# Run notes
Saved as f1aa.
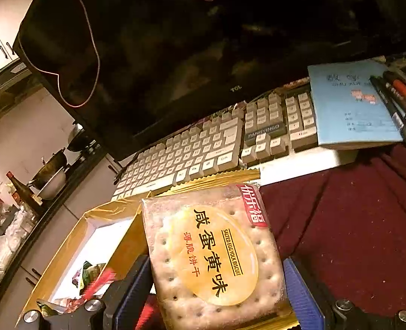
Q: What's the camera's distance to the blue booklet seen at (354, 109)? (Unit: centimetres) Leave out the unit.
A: 20.3
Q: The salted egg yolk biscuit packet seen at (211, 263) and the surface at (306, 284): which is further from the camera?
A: salted egg yolk biscuit packet seen at (211, 263)
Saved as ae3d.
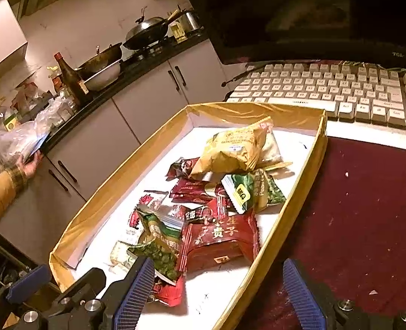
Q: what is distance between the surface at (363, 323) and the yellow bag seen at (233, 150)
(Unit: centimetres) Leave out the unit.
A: 18.7
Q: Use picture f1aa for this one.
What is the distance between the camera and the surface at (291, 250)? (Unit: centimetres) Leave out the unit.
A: 16.0
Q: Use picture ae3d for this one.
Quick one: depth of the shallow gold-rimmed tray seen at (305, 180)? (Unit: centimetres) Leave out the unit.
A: 19.1
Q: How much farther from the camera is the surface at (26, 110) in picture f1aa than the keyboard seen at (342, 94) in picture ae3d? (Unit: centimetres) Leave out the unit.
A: 107.2
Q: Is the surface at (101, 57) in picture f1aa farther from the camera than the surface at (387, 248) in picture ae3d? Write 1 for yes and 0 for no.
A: 1
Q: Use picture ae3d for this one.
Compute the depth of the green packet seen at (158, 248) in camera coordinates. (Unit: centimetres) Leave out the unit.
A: 17.8
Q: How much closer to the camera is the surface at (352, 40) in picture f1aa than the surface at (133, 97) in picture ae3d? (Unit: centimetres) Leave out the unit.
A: 81.7
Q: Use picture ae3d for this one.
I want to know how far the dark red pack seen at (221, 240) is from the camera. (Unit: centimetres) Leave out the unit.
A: 17.3
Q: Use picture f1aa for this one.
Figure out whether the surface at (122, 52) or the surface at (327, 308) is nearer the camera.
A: surface at (327, 308)
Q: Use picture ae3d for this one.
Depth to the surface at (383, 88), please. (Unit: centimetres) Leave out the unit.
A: 25.2
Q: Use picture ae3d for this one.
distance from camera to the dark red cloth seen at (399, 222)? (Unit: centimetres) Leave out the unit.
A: 14.7
